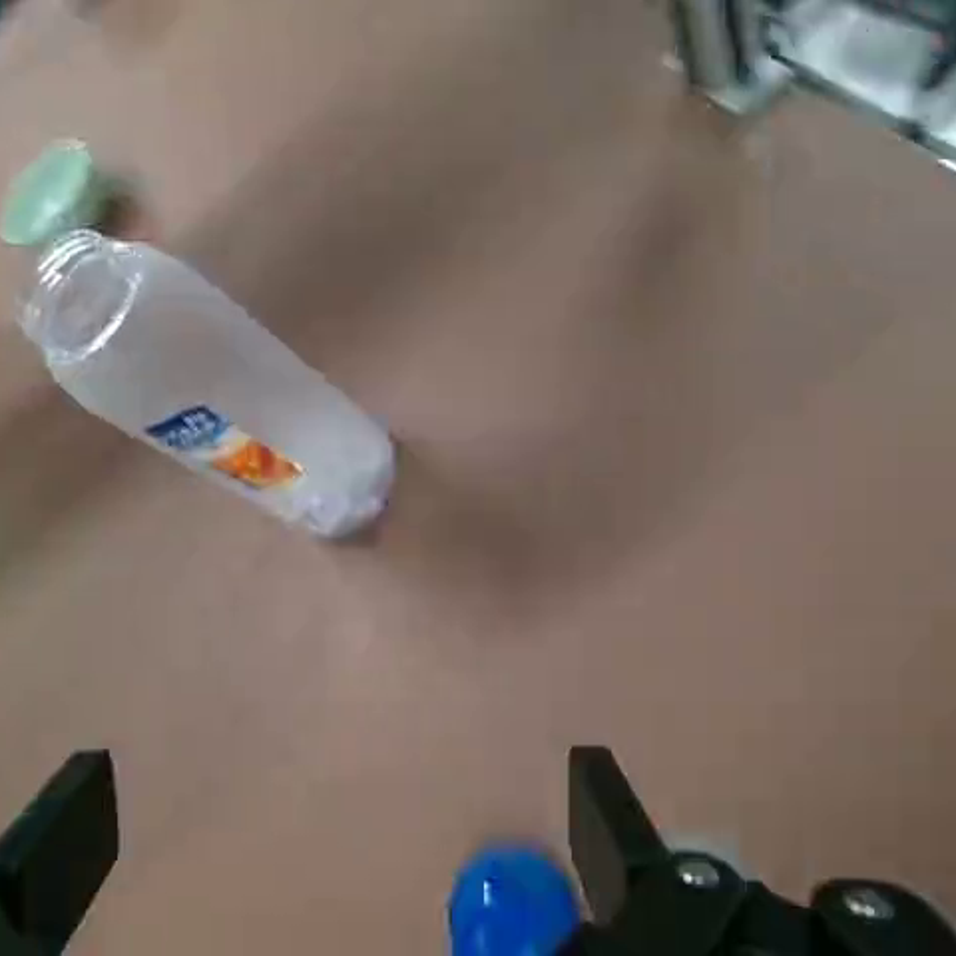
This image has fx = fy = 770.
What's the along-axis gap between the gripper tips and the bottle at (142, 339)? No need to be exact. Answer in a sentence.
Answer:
For the fingertips to be even with the bottle at (142, 339), the arm must advance 21cm.
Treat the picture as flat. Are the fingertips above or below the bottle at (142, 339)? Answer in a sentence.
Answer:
The fingertips appear below the bottle at (142, 339) in the picture.
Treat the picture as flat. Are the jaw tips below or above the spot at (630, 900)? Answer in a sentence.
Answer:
In the picture, the jaw tips are above the spot at (630, 900).
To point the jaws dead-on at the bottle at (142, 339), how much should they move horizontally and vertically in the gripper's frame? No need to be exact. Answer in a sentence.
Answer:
The sideways and vertical offset from the gripper's axis to the bottle at (142, 339) is 11cm to the left and 10cm up.
